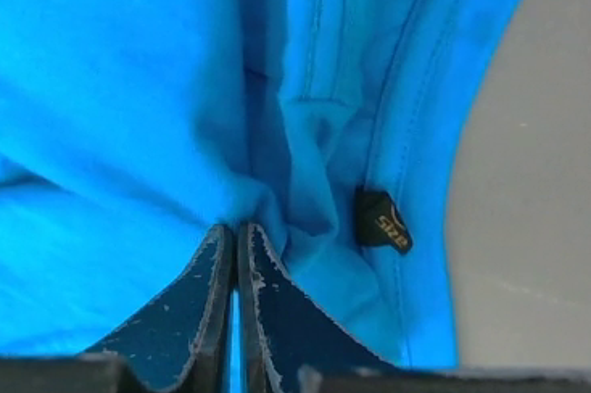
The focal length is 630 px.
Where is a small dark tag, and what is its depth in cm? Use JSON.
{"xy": [382, 221], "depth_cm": 17.1}
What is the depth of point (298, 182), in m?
0.164
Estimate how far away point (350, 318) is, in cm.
17.5
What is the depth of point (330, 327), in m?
0.088
